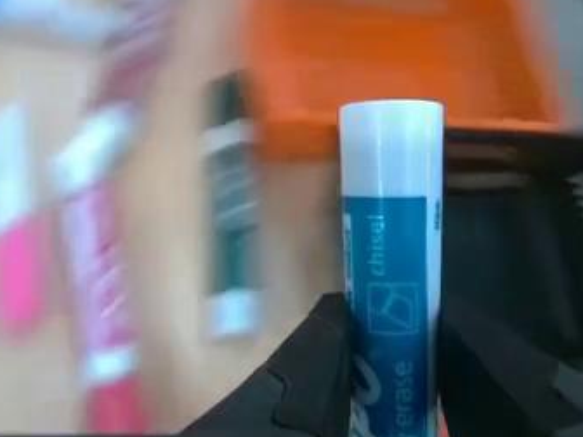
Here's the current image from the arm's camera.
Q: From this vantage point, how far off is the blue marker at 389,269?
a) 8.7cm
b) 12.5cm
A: a
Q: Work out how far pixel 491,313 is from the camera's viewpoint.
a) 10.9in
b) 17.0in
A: a
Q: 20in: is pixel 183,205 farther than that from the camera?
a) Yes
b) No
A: b
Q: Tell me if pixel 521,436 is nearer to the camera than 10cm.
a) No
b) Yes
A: b
